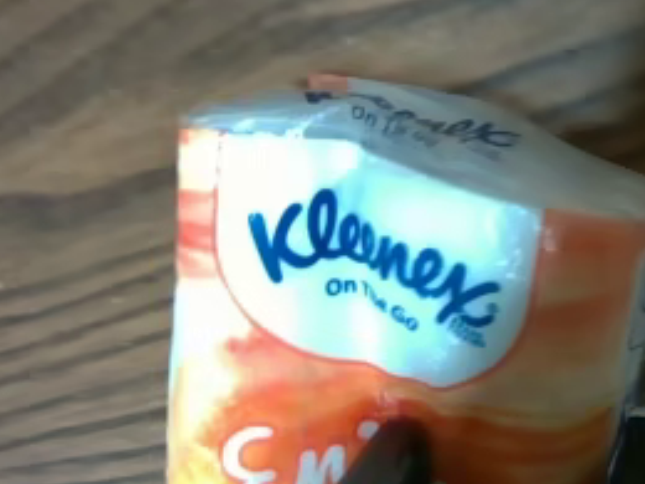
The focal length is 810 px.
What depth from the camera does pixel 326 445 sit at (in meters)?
0.094

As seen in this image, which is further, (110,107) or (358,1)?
(110,107)

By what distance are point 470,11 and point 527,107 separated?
0.014 m

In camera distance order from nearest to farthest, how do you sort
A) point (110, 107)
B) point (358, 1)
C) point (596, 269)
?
1. point (596, 269)
2. point (358, 1)
3. point (110, 107)

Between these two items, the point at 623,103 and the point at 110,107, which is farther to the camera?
the point at 110,107

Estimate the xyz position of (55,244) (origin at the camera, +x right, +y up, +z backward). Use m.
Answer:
(-0.040, 0.000, -0.139)

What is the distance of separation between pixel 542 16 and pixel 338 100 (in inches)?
1.04

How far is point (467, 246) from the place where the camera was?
0.079m

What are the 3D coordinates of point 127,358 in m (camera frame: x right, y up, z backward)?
(-0.029, -0.018, -0.139)

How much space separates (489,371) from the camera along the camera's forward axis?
82 millimetres

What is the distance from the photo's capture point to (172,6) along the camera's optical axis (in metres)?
0.116

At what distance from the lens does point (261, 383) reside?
0.096 metres

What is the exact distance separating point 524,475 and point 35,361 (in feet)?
0.305

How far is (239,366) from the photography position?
0.097 m

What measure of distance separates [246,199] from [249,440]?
0.028 meters

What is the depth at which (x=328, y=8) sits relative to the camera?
0.105 meters

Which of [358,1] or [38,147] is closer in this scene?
[358,1]

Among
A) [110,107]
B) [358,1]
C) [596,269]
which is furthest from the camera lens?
[110,107]

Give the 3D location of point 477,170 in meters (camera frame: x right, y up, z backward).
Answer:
(0.016, 0.007, -0.082)

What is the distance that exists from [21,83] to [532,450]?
94 millimetres

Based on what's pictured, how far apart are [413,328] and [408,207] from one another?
0.013 meters

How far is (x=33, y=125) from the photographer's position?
0.133 meters

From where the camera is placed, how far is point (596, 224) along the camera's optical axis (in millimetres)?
75
